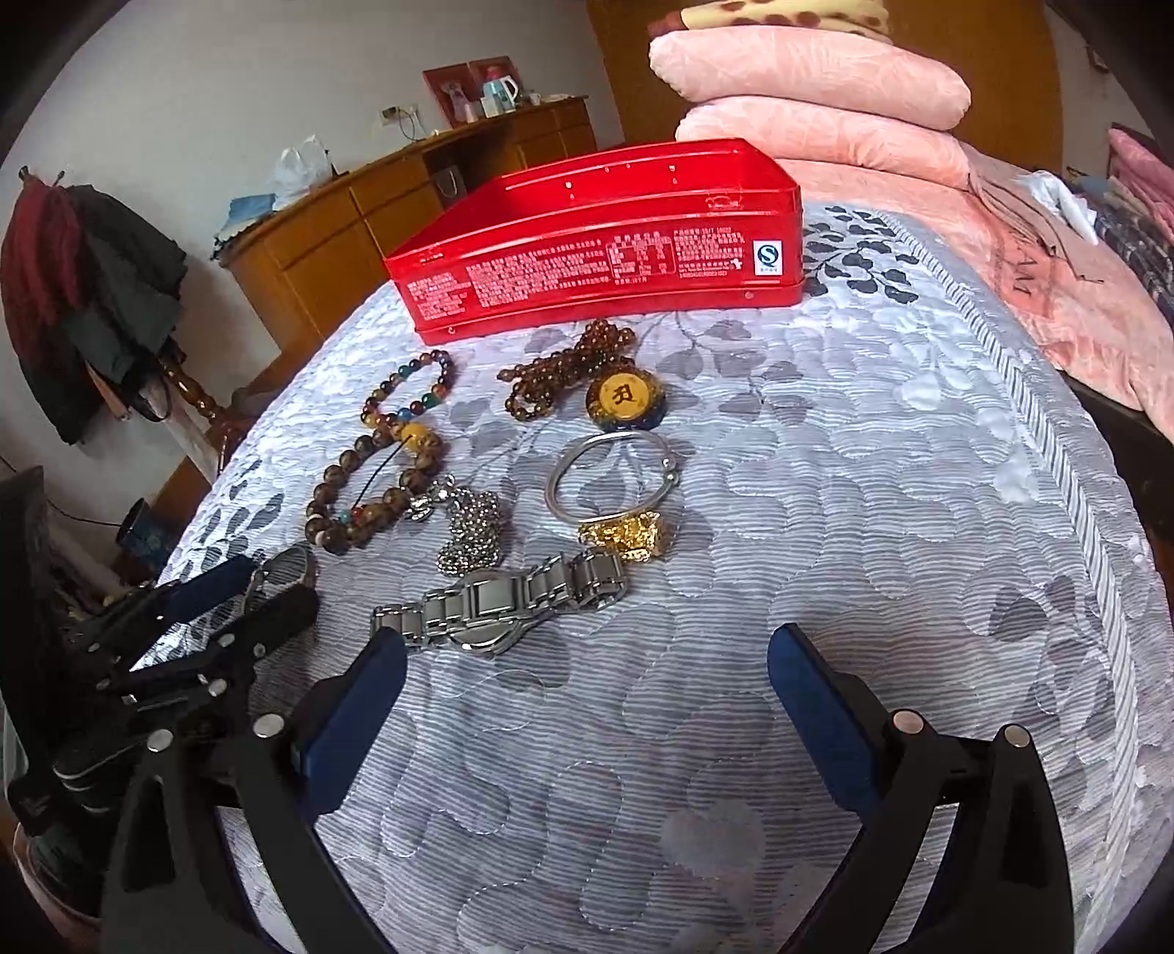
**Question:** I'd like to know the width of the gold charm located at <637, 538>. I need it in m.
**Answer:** 0.015 meters

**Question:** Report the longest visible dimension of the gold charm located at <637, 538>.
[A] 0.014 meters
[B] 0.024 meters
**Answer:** [B]

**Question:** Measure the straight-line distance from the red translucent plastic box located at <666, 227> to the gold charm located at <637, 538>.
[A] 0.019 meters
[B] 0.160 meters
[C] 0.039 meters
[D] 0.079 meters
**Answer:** [B]

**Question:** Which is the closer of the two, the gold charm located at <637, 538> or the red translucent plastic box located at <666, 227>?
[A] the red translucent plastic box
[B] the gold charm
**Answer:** [B]

